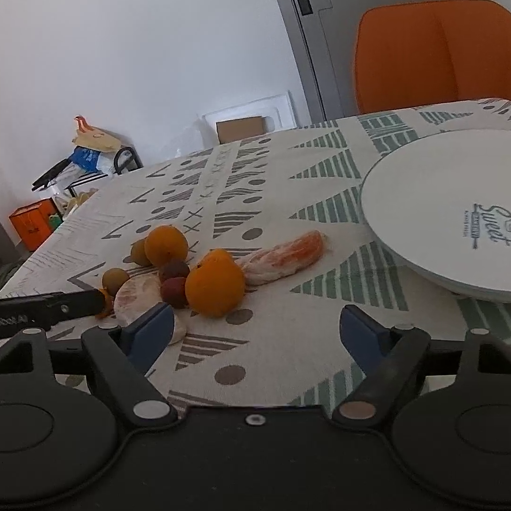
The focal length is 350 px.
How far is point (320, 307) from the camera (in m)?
0.217
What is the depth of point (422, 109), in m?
0.444
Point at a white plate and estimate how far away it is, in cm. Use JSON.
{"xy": [510, 216], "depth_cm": 21.5}
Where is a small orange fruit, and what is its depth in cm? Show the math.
Position in the image: (165, 244)
Endpoints: (144, 250), (186, 239)
Apparent size = sqrt((186 - 144)**2 + (250 - 239)**2) = 43 px
Actual size ~ 3.8 cm
Depth = focal length * actual size / apparent size = 350 * 3.8 / 43 = 30.9 cm
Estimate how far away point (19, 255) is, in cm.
233.0
